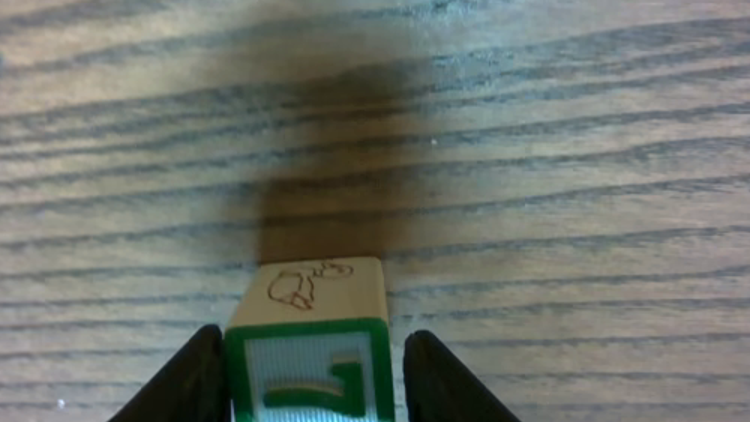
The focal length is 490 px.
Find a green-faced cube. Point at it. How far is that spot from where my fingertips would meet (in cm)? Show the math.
Where the fingertips would meet: pixel (327, 354), depth ~ 9.5 cm
Green-faced cube: pixel (308, 335), depth ~ 8.4 cm
Ahead = object depth - fingertip depth = 8.4 - 9.5 = -1.1 cm
Right of the fingertips ~ -0.3 cm
Down from the fingertips ~ -0.7 cm
Straight-line distance = sqrt(ahead**2 + right**2 + down**2) = sqrt((-1.1)**2 + (-0.3)**2 + (-0.7)**2) = 1.3 cm
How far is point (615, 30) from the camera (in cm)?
10.3
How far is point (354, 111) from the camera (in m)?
0.11
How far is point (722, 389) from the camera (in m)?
0.12
